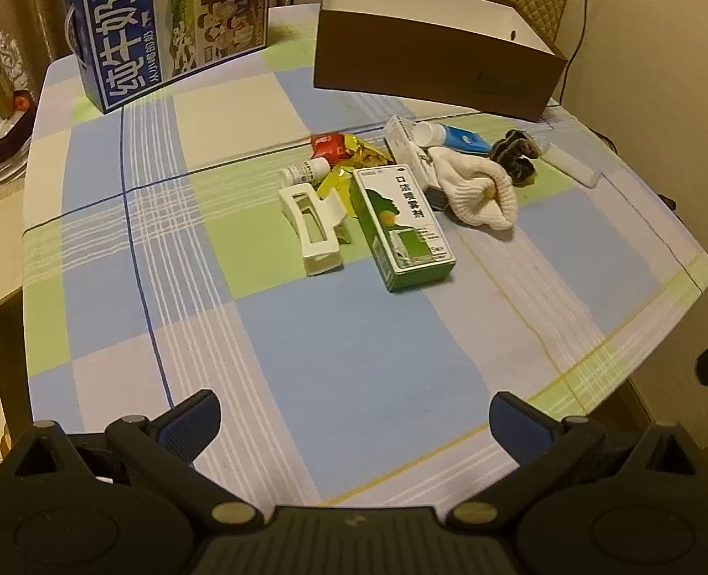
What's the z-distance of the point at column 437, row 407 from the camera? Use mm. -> Around 292 mm.
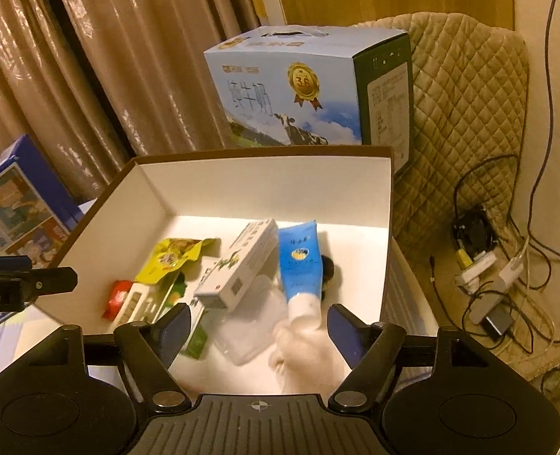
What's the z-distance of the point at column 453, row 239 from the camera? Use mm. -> Around 659 mm.
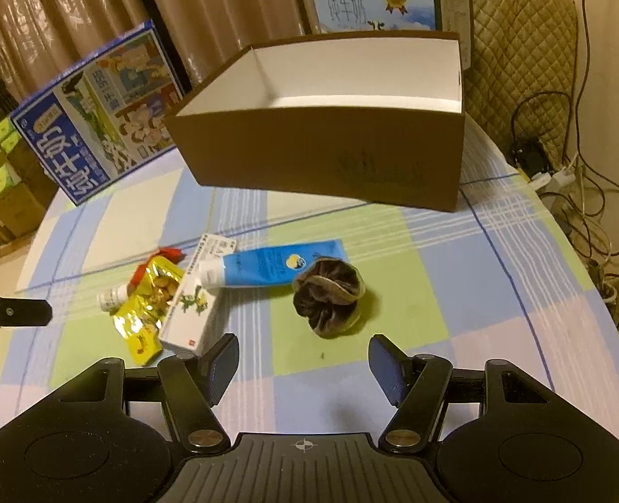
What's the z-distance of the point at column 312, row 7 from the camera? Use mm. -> Around 1144 mm.
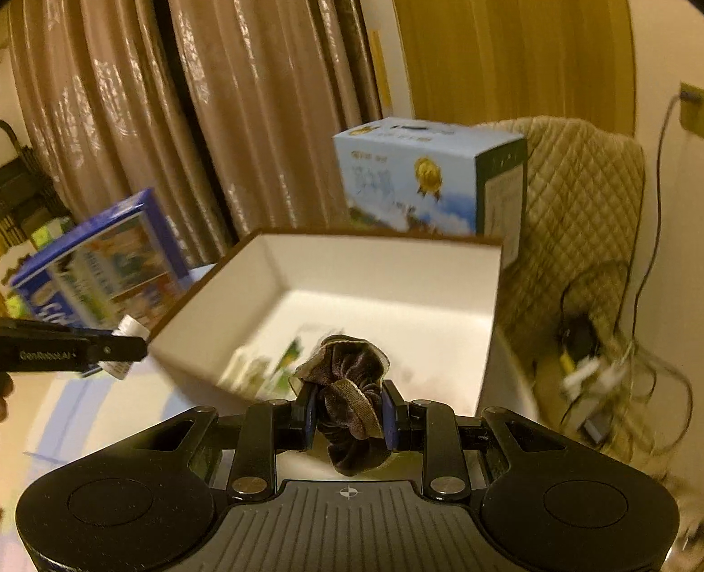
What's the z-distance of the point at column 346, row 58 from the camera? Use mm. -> Around 1075 mm.
